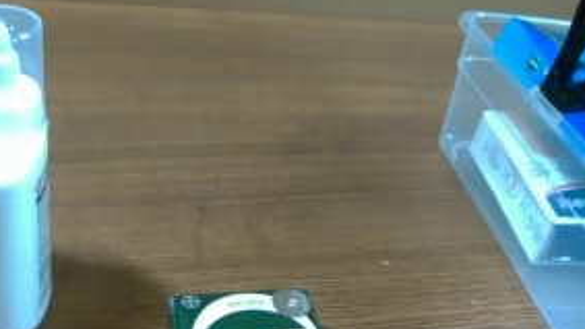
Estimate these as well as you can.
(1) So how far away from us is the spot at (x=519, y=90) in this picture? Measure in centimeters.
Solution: The spot at (x=519, y=90) sits about 37.6 cm away.
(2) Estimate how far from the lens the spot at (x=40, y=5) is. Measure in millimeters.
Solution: I'd say 561 mm.
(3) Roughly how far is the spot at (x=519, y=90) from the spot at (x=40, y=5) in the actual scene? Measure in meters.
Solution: Roughly 0.401 m.
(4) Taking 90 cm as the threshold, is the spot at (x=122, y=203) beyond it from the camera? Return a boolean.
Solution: false
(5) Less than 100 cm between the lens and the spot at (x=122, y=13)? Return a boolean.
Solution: true
